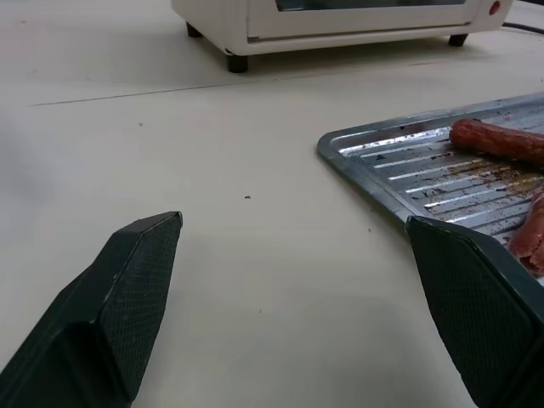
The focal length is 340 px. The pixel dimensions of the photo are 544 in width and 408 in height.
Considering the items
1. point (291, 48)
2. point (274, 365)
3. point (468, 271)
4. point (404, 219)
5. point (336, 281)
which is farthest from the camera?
point (291, 48)

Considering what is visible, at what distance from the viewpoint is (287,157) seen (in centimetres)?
18.5

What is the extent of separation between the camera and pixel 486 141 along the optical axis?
18.7 centimetres

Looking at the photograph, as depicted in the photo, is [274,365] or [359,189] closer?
[274,365]

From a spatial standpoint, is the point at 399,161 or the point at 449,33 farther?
the point at 449,33

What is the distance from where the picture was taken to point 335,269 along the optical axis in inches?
4.80

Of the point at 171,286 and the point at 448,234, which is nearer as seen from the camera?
the point at 448,234

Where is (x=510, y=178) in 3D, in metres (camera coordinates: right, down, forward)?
(0.130, -0.016, 0.175)

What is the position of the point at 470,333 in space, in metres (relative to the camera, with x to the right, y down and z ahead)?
(0.043, 0.026, 0.069)

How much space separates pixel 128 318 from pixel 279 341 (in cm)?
5.0

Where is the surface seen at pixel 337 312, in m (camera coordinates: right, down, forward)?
(0.023, 0.033, 0.106)

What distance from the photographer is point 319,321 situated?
0.105m

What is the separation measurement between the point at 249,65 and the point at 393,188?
0.189m

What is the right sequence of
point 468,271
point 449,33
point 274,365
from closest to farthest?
point 468,271, point 274,365, point 449,33

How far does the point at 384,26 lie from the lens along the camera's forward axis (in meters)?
0.277

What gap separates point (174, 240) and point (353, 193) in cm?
9.5

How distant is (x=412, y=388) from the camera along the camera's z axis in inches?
3.24

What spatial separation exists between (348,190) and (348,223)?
0.025m

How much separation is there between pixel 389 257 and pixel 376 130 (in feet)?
0.306

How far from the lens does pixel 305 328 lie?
10.4 cm

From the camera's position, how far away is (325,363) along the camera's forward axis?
9.5 cm

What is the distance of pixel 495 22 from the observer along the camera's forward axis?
0.321 metres

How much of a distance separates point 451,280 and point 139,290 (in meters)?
0.069
